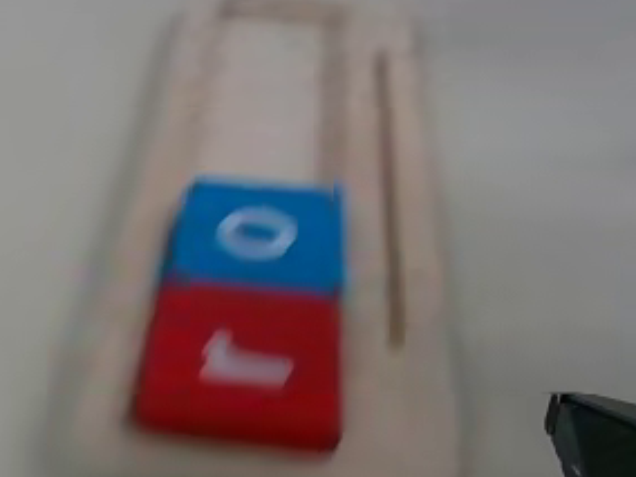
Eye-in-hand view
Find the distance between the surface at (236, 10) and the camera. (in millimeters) 278 millimeters
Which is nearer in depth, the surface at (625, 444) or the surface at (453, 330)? the surface at (625, 444)
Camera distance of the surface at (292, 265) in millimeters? 175 millimeters
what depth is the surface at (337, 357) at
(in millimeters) 158 millimeters
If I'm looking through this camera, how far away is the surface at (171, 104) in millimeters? 232 millimeters
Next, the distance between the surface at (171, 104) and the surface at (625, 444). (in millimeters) 166 millimeters
